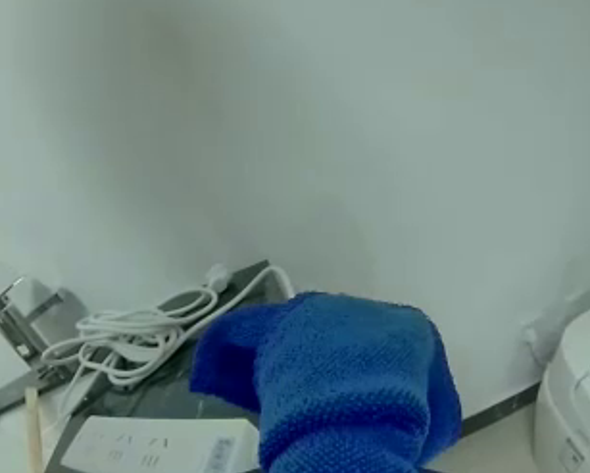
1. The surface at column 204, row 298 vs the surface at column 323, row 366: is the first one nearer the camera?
No.
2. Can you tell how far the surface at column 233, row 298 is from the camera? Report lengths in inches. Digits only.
14.6
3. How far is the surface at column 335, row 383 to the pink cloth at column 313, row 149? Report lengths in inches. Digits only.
Not visible.
